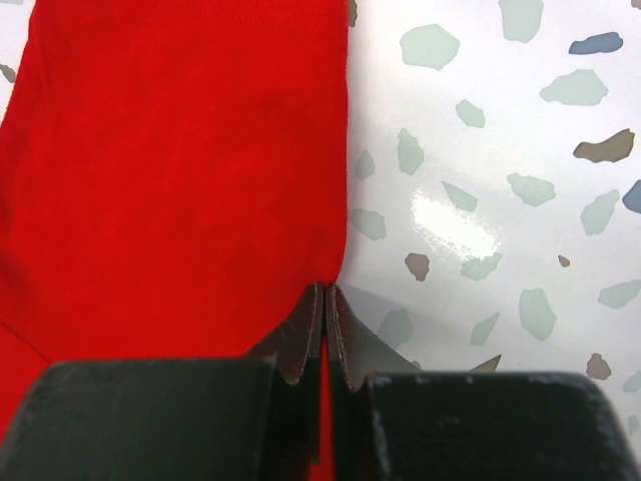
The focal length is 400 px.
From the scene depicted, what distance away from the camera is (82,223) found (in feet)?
0.508

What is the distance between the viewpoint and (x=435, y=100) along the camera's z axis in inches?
5.36

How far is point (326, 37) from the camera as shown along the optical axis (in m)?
0.133

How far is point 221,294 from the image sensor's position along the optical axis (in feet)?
0.505

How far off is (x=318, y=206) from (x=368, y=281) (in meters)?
0.034

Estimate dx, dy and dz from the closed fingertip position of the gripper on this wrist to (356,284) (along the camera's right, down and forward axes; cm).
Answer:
(1.2, -0.4, 0.2)

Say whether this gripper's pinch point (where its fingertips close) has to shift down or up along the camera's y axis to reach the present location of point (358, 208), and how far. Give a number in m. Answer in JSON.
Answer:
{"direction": "up", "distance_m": 0.032}

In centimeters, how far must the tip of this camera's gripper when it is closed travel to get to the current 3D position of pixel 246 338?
3.7

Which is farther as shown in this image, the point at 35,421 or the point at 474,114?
the point at 474,114

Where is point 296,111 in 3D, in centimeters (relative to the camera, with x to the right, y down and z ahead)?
(-1.1, -4.8, 13.9)

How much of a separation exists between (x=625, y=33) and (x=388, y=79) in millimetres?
77

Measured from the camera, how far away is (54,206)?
155mm

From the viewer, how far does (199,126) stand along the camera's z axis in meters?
0.143

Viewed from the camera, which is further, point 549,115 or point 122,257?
point 122,257

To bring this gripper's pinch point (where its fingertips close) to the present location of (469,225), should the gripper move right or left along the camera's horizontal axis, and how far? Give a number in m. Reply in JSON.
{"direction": "right", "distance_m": 0.053}

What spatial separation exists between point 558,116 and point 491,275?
59 mm

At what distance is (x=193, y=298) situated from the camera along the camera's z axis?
15.5 cm

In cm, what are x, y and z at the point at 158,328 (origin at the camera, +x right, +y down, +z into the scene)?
(-6.9, 3.3, 15.9)

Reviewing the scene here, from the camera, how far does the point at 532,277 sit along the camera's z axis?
14.4cm

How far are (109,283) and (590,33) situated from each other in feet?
0.643

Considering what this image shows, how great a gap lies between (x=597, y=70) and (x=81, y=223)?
0.196 metres

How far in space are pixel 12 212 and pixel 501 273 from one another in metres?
0.193

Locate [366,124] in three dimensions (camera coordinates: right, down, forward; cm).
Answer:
(1.3, -4.3, 14.0)

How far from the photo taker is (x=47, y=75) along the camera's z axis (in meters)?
0.146

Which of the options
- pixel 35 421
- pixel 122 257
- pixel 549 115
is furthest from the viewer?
pixel 122 257

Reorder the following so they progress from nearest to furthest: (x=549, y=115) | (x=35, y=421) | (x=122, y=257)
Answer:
1. (x=35, y=421)
2. (x=549, y=115)
3. (x=122, y=257)
